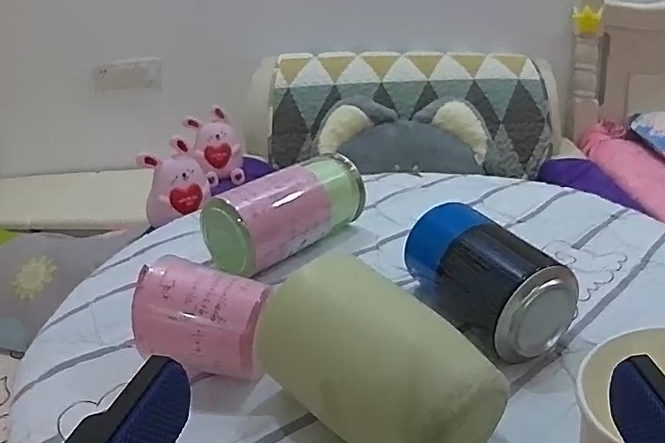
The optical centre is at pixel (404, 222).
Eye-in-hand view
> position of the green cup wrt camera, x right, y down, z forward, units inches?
-0.2, 2.6, 7.6
